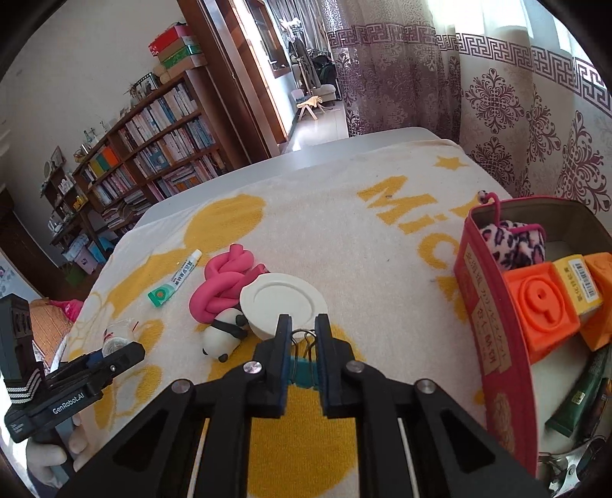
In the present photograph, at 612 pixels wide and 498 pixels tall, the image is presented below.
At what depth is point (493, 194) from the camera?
0.133m

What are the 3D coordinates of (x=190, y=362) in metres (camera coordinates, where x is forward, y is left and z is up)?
(0.192, 0.106, -0.096)

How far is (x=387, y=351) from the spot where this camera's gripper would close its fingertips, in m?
0.069

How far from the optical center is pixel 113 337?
0.527 ft

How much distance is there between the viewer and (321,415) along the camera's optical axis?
0.437 feet

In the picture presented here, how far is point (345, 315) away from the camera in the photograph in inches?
7.16

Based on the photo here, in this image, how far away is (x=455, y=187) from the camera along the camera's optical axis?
24.2 cm

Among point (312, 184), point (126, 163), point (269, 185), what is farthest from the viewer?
point (126, 163)

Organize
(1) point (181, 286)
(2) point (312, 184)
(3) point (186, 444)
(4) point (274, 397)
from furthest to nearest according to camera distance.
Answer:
(2) point (312, 184), (1) point (181, 286), (4) point (274, 397), (3) point (186, 444)

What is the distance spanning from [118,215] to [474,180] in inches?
93.18

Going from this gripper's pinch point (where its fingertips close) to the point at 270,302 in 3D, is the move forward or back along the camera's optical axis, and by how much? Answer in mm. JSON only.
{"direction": "forward", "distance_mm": 39}

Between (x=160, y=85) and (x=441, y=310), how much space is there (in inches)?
65.84

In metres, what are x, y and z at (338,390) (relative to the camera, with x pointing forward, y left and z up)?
(0.070, -0.012, -0.043)

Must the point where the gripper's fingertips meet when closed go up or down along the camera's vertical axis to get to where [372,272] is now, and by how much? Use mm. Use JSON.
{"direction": "up", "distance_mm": 26}

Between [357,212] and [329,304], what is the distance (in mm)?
124

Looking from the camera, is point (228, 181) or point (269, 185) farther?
point (228, 181)

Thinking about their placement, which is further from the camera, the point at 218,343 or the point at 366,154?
the point at 366,154

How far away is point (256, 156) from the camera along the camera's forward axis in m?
1.456

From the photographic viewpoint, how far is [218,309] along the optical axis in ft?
0.652

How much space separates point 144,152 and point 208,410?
1.800 meters

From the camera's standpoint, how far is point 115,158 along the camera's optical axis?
126.5 cm

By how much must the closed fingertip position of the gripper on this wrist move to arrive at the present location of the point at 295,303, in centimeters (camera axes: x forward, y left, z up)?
(3.9, 0.6, 0.6)

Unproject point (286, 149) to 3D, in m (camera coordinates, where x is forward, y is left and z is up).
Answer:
(2.366, 0.159, 1.221)

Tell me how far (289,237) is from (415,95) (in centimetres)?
44.2

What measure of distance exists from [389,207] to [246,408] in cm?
25.0

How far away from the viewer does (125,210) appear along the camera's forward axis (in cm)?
162.6

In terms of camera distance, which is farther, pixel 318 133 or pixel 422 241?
pixel 318 133
